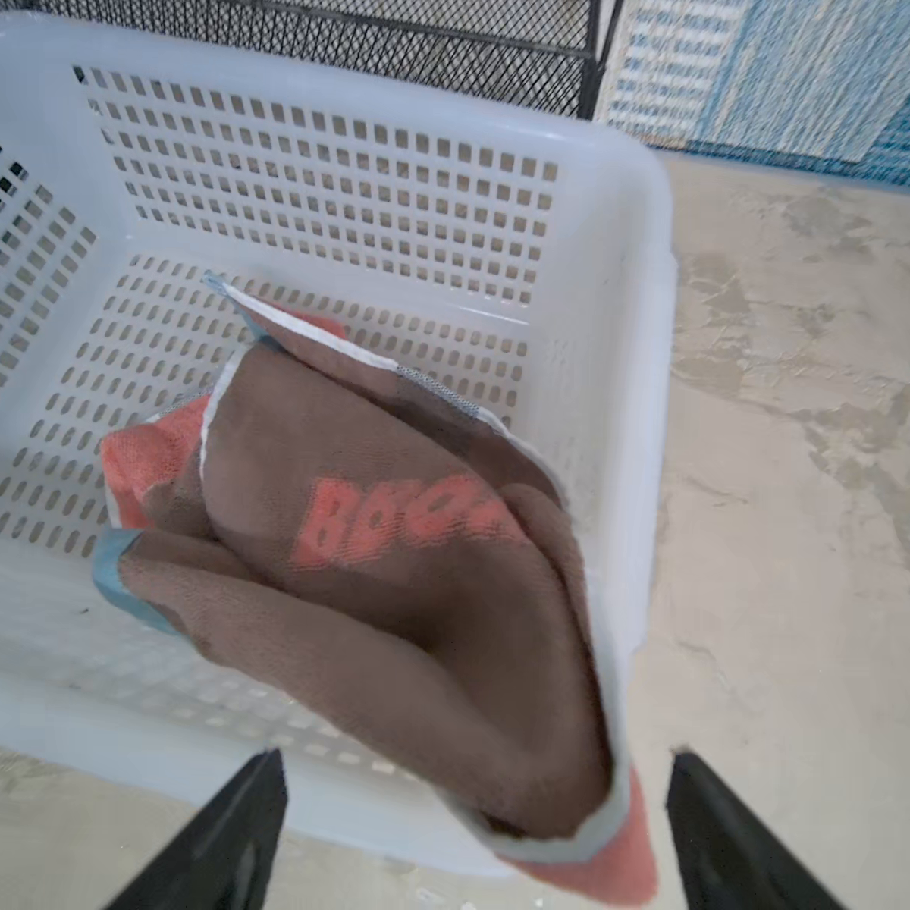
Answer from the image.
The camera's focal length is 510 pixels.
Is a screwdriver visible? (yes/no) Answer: no
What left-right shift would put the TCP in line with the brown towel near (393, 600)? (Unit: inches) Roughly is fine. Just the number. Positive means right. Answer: -1
